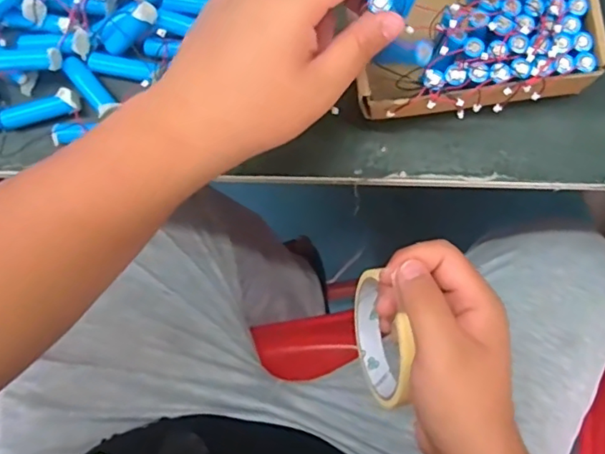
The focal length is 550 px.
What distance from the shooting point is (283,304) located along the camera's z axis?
82.0 cm

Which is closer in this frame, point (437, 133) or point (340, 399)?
point (437, 133)

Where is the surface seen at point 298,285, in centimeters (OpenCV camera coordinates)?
(0.2, 8.4, 85.9)

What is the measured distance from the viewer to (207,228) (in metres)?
0.639

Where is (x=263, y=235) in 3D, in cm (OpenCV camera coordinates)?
(-4.7, 0.8, 77.8)

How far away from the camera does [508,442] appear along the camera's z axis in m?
0.307

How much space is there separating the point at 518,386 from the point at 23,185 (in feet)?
1.315

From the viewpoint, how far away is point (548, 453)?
0.482 meters

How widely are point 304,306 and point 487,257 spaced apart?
1.237 feet

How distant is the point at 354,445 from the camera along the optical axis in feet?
1.594

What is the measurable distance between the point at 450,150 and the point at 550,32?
105mm

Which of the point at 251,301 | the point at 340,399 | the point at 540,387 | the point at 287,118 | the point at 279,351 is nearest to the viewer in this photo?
the point at 287,118

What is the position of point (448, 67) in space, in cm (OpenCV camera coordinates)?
(9.5, -10.3, 33.8)

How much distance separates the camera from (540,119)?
1.243ft

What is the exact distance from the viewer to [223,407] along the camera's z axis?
520 mm

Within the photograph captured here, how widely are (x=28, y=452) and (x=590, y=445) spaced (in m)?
0.600

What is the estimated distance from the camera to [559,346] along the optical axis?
1.591 ft

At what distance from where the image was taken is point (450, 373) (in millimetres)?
298

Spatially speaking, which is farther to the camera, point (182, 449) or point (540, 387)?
point (540, 387)

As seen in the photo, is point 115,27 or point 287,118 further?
point 115,27

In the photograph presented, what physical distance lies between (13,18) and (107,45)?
6.7 centimetres

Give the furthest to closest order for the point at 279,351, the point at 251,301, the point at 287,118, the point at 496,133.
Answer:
the point at 251,301, the point at 279,351, the point at 496,133, the point at 287,118

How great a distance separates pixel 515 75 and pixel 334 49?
12.7 centimetres
